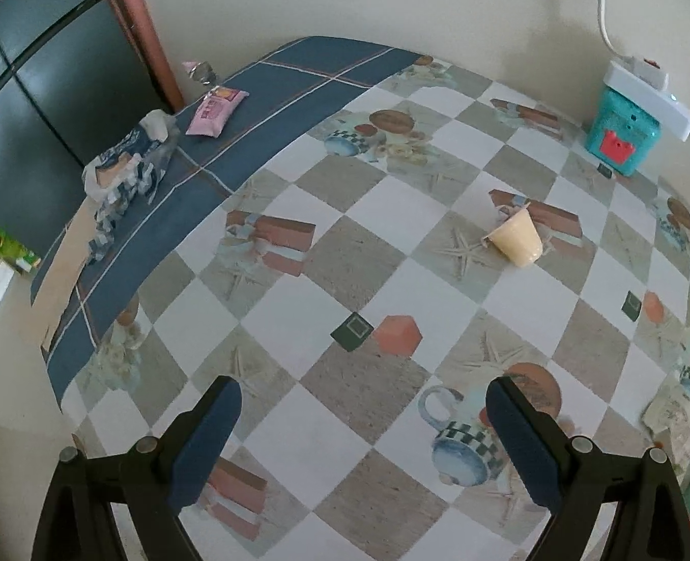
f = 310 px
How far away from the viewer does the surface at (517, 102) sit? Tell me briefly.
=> Roughly 31.1 centimetres.
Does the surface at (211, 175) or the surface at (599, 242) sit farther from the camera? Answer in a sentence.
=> The more distant is the surface at (211, 175).
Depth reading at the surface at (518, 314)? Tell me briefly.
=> Maybe 20.0 centimetres.
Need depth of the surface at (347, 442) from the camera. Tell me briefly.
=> 18.0 centimetres, roughly.
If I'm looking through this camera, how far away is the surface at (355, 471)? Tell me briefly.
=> Roughly 17.1 centimetres from the viewpoint.
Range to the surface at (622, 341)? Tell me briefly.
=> Depth: 17.3 centimetres.
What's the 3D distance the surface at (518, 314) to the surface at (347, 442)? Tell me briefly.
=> About 14.8 centimetres, straight-line.
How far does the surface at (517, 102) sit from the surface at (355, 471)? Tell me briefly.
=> Looks like 43.5 centimetres.
